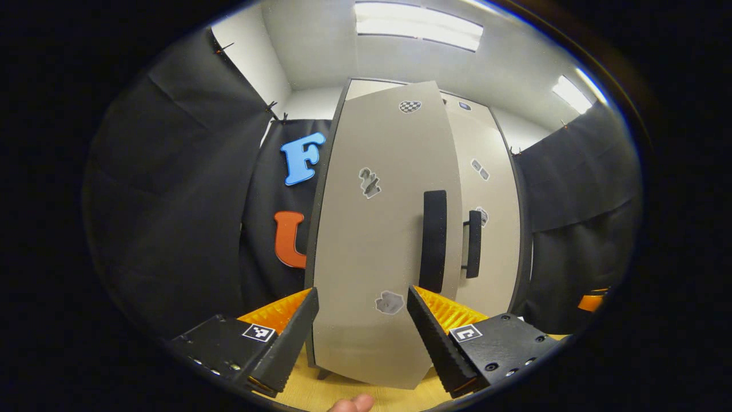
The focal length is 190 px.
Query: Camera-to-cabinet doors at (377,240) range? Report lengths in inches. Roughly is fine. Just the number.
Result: 11
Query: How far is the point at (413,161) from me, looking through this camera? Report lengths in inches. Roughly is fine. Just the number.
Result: 12
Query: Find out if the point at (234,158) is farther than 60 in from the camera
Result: no
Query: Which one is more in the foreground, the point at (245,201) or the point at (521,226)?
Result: point at (521,226)
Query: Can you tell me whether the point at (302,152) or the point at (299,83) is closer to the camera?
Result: point at (302,152)
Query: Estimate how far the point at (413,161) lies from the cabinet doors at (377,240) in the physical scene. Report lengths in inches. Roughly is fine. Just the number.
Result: 6
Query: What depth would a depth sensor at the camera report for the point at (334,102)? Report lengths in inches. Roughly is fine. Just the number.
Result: 62
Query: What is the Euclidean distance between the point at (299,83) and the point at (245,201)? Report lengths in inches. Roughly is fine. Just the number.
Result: 70
